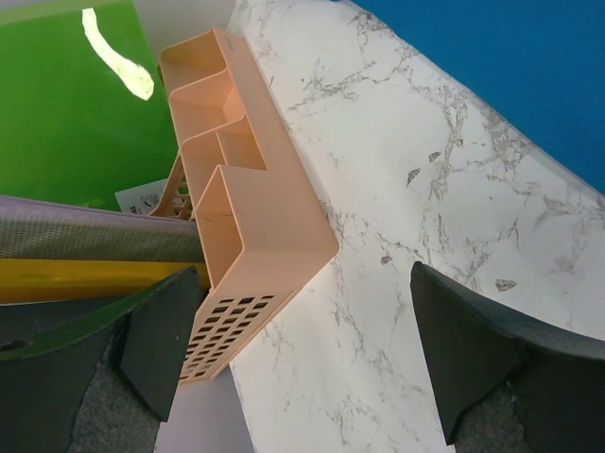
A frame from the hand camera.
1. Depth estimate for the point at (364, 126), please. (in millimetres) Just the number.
291
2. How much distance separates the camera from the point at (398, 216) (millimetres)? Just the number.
261
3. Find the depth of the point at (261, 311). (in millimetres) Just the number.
369
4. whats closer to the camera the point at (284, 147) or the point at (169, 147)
point at (284, 147)
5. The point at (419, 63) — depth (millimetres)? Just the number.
251
